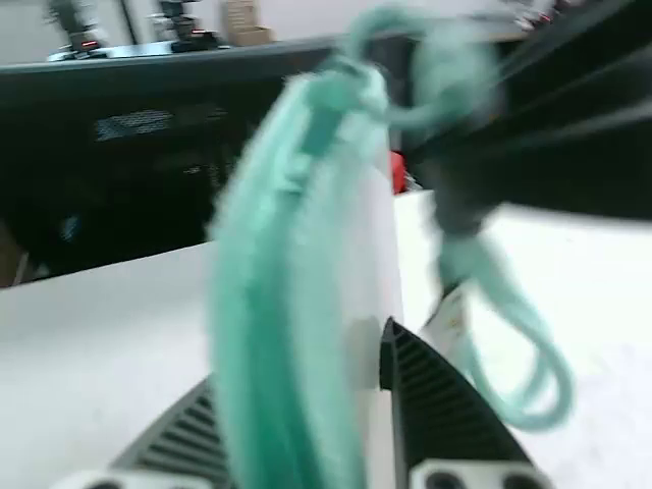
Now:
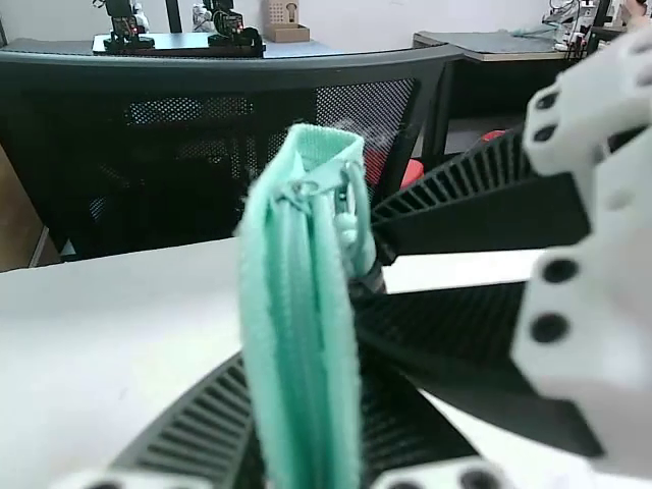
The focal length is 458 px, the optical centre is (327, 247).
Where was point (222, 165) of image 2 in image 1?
[204, 174]
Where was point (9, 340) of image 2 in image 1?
out of view
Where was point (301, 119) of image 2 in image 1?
hidden
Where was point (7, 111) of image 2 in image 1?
out of view
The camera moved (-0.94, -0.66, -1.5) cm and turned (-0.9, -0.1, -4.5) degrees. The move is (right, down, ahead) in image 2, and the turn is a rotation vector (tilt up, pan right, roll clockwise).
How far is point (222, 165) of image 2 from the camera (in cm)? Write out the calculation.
Same point in image 1: (204, 174)
Lens distortion: small
Without the rotation = (204, 174) rotated by (0.9, 0.1, 4.5) degrees = (211, 157)
Parallax in x = 211 - 222 = -11 px
Pixels from centre = 211 - 327 = -116 px
Depth = (focal length × move right - pixels from centre × move ahead) / parallax = (458 × (-0.94) - (-116) × (-1.5)) / (-11) = (-430.52 - 174) / (-11) = -604.52 / (-11) = 55.0 cm
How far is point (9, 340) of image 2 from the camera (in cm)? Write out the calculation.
Same point in image 1: out of view, so can't triangulate
Depth ≈ 38.2 cm
